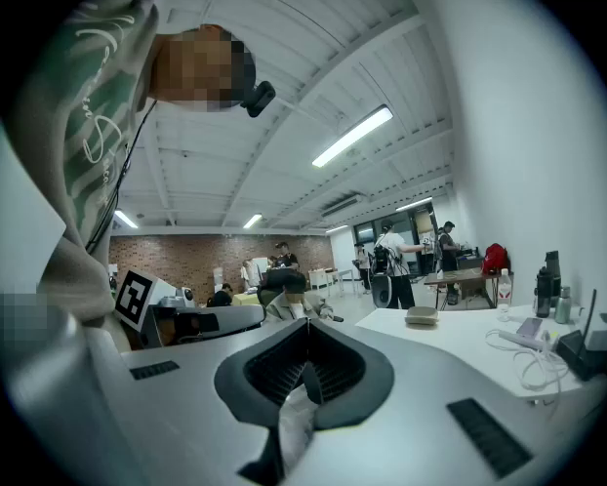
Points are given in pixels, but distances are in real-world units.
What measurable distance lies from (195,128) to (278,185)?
1976mm

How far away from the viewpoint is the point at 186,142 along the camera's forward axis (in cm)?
153.0

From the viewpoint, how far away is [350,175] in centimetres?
278.8

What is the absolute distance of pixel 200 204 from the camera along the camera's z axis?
10.508ft

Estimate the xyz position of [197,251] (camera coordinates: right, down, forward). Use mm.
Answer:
(-3264, 237, 3998)

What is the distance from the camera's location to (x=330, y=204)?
15.018 ft

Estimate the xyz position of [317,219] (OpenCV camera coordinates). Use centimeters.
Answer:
(50.1, -85.0, 515.7)

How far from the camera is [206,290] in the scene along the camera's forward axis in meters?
3.932

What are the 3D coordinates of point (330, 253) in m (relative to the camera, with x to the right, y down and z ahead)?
(1.099, 0.420, 5.930)

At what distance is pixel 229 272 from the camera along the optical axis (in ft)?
14.584

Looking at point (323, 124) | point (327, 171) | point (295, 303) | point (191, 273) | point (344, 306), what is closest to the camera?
point (295, 303)

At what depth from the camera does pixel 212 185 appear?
8.785 ft

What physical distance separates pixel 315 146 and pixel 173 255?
15.254 ft

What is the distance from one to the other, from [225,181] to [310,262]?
4133mm

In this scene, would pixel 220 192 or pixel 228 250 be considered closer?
pixel 220 192

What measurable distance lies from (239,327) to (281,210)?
4.554 metres

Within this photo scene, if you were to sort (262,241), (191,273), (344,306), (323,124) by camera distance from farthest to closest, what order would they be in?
(262,241) → (191,273) → (344,306) → (323,124)

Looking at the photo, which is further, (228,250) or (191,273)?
(228,250)

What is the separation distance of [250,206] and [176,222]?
2.444m

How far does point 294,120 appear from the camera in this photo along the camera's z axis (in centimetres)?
141.3

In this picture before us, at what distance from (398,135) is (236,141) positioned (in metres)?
2.539

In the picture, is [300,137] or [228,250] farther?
[228,250]

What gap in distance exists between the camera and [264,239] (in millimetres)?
5350
